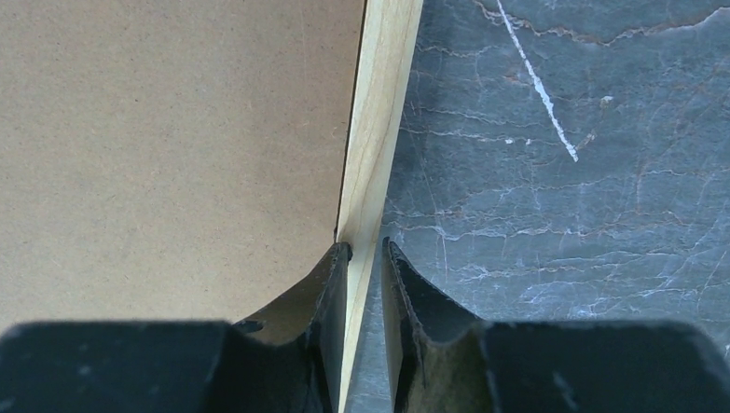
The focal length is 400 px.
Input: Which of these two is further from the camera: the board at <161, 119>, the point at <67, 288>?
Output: the point at <67, 288>
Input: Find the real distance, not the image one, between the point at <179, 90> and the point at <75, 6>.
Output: roughly 36 mm
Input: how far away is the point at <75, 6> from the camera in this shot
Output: roughly 121 mm
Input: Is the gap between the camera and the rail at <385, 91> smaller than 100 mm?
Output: nope
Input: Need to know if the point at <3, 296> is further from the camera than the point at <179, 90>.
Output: yep
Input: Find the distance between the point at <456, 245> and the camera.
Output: roughly 170 mm
